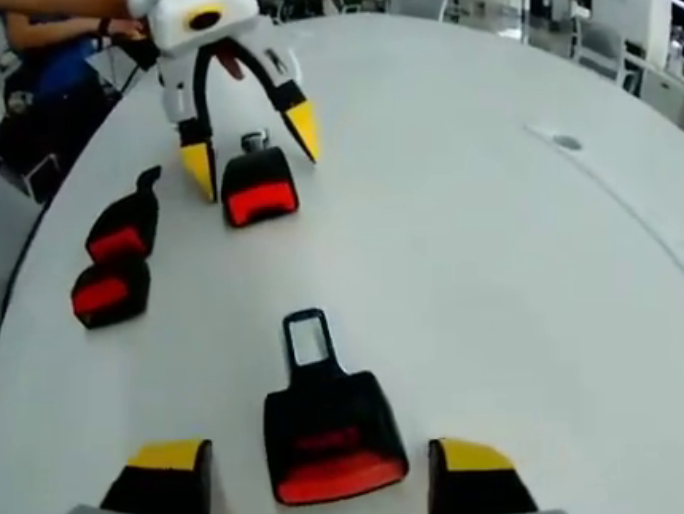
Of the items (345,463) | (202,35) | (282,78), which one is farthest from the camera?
(282,78)

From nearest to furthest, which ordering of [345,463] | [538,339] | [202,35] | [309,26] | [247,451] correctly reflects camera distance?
[345,463]
[247,451]
[538,339]
[202,35]
[309,26]

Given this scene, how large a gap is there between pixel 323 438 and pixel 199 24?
25.3cm

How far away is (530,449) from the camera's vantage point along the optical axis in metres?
0.114

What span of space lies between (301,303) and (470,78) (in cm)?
47.0

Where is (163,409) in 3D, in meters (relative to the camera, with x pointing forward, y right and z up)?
(0.138, -0.089, -0.076)

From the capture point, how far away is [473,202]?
22.9cm

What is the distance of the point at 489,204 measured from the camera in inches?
8.95

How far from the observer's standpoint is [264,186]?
211 millimetres

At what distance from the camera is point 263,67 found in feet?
0.740

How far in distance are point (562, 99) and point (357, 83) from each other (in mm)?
333

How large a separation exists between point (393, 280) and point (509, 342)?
0.237 ft

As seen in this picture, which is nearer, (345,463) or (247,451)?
(345,463)

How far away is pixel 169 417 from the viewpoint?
0.445 ft

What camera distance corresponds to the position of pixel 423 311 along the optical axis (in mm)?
170

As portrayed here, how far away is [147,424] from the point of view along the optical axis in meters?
0.133

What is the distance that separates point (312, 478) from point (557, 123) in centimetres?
44.9

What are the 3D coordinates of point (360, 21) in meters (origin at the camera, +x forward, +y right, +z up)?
(1.070, 0.097, 0.918)

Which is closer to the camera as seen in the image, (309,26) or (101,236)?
(101,236)

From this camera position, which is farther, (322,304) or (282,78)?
(282,78)

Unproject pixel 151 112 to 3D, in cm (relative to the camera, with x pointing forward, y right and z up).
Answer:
(50.8, -33.9, 28.0)

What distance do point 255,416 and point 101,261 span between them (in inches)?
6.43

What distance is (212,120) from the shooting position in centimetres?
40.0
